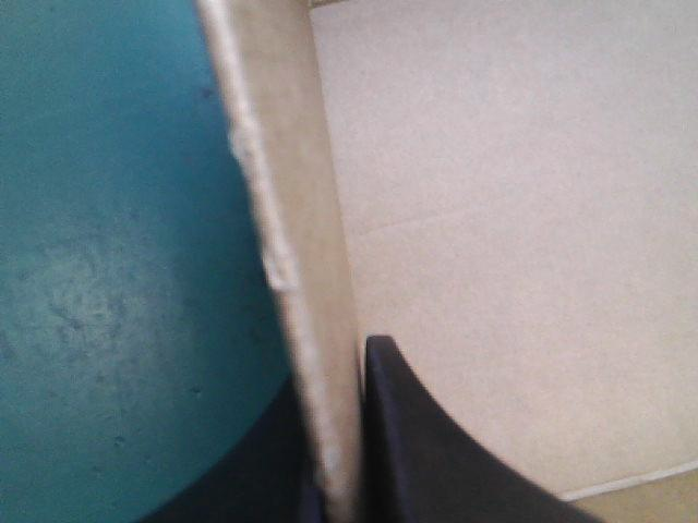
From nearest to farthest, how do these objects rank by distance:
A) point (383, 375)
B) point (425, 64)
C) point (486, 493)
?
point (486, 493), point (383, 375), point (425, 64)

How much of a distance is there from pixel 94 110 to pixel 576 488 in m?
0.173

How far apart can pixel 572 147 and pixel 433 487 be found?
0.362ft

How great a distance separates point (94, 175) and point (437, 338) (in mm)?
107

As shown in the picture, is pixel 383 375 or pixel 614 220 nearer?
pixel 383 375

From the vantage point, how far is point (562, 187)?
0.148 meters

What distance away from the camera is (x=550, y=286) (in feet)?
0.498

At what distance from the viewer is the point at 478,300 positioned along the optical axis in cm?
15.2

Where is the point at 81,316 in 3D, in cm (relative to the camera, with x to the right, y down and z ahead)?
(-7.8, 2.4, 16.0)

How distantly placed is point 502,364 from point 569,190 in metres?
0.052

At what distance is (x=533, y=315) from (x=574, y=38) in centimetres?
7.5

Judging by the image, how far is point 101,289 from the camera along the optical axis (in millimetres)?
159

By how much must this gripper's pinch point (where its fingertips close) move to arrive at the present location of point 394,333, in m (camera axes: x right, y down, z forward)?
(0.012, -0.003, 0.033)

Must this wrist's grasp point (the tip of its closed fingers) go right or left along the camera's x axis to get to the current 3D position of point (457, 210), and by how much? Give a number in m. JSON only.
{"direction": "right", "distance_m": 0.029}

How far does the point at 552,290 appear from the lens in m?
0.152

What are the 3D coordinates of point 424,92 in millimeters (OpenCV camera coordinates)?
(21, -38, 142)

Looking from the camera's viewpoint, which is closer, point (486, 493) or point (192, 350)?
point (486, 493)

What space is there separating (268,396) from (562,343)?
0.291ft

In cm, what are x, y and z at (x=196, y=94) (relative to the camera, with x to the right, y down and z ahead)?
(-4.1, -3.9, 14.9)

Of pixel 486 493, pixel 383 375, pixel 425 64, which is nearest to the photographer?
pixel 486 493

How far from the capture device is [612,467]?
0.157 metres

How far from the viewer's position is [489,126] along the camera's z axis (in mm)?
144

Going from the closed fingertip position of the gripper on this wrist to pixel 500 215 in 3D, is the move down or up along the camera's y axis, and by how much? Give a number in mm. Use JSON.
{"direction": "up", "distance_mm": 37}

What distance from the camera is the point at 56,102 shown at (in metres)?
0.147

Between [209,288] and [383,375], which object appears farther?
[209,288]

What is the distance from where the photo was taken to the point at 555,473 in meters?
0.157

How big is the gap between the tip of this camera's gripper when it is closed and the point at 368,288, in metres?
0.036
